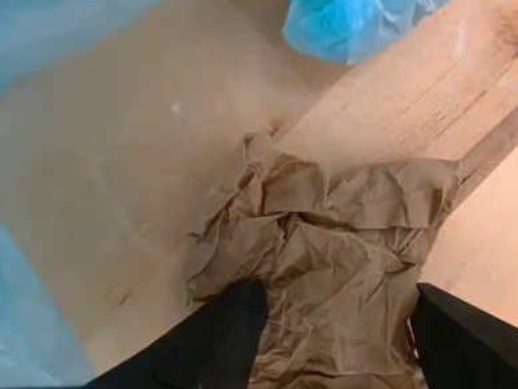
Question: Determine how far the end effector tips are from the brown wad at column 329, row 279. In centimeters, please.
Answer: Looks like 2.0 cm.

